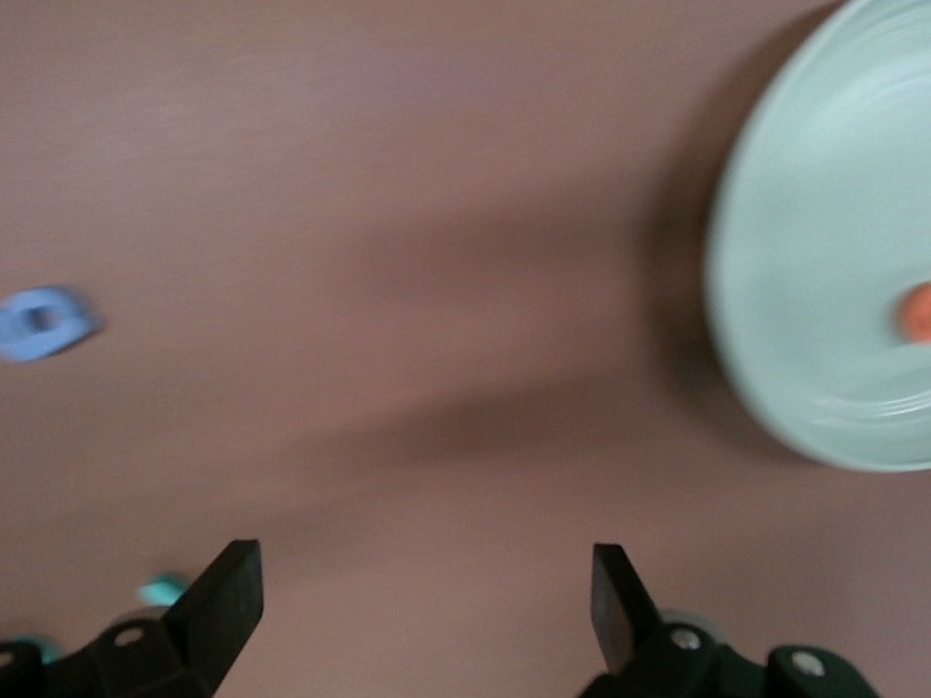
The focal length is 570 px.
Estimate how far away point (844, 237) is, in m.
0.228
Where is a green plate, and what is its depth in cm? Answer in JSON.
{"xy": [819, 246], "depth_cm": 22.8}
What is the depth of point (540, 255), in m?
0.228
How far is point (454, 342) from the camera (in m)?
0.236
